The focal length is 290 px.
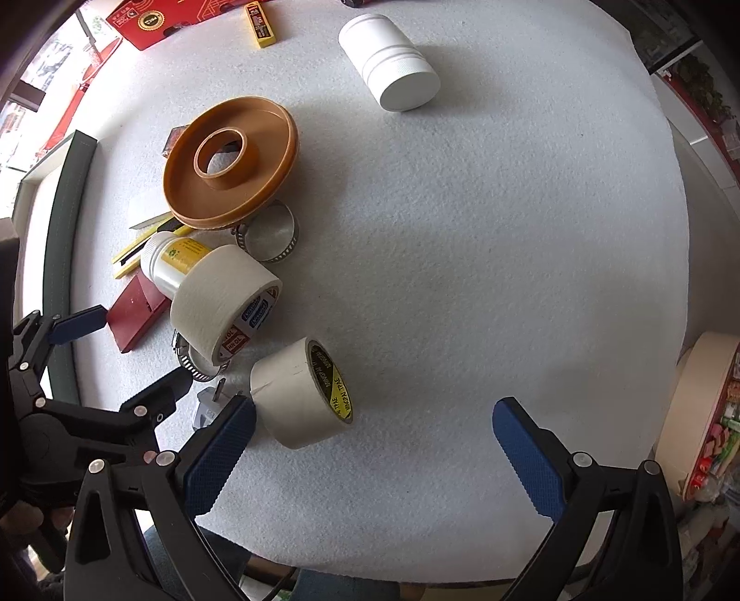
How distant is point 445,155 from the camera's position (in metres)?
0.140

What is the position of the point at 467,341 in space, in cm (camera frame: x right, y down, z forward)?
(5.1, 1.4, 14.8)

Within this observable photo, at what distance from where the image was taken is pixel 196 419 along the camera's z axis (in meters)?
0.141

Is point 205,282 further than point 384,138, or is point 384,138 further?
point 384,138

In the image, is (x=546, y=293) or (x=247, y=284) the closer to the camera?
(x=247, y=284)

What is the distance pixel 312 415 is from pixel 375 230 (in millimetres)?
96

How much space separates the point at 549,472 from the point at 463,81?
0.701 ft

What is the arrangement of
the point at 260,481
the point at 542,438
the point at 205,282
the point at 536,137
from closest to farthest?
1. the point at 542,438
2. the point at 205,282
3. the point at 536,137
4. the point at 260,481

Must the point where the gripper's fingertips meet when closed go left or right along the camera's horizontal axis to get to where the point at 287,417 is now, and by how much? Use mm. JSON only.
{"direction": "left", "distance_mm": 35}

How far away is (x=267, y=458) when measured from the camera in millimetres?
158

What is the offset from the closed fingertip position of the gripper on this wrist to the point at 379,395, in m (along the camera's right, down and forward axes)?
(0.003, 0.007, 0.023)

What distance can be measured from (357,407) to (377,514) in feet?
0.274

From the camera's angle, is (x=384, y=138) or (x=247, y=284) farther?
(x=384, y=138)

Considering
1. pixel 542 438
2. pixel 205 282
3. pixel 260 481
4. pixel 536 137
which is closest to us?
pixel 542 438

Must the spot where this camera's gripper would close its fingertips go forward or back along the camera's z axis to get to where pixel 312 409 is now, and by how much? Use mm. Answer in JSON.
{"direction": "back", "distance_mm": 24}

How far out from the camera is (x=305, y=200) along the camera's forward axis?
0.478 feet

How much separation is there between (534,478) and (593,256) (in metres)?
0.147

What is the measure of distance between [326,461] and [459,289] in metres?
0.127

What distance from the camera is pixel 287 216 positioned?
14.5 cm

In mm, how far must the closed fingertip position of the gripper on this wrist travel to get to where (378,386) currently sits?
23

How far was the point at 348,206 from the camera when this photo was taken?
0.145 metres

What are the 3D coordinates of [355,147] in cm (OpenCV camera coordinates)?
(-1.0, -9.5, 14.2)

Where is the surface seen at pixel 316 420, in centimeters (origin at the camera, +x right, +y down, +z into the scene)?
(-2.3, 4.2, 10.7)

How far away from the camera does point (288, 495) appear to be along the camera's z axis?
0.160 m

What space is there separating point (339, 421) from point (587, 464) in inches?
3.61

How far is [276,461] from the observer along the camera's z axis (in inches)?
6.20

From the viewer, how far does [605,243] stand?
140 millimetres
